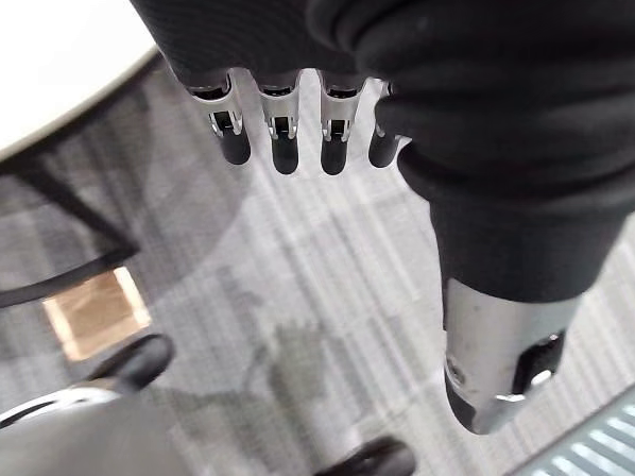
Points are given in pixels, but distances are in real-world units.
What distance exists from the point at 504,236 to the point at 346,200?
0.616 m

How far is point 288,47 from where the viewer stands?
0.257ft

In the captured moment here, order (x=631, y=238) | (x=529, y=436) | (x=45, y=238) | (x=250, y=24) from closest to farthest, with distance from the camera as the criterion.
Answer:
(x=250, y=24) < (x=45, y=238) < (x=529, y=436) < (x=631, y=238)

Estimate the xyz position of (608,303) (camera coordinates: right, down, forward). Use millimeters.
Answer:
(678, 152, 738)

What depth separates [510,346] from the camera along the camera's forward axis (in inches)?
2.82

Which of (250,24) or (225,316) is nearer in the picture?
(250,24)

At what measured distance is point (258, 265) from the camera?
0.614 m

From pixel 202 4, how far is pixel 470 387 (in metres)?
0.109

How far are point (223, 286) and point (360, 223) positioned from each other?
0.299 m

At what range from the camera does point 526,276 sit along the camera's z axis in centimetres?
6.2

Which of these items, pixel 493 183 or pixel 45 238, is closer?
pixel 493 183

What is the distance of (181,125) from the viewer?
0.636 m

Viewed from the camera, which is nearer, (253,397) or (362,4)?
(362,4)

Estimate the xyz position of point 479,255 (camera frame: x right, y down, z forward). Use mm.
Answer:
(33, 4, 65)

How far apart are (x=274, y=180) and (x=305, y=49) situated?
0.582 meters

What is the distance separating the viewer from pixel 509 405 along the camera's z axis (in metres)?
0.080

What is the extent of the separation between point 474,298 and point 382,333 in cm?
59.8

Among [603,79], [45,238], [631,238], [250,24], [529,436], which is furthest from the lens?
[631,238]

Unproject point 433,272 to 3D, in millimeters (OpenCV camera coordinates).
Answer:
(247, 74, 678)

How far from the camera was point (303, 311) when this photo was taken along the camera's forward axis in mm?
613

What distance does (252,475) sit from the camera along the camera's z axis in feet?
1.791

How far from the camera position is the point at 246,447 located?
0.553 metres

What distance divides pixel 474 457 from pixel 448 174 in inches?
30.15
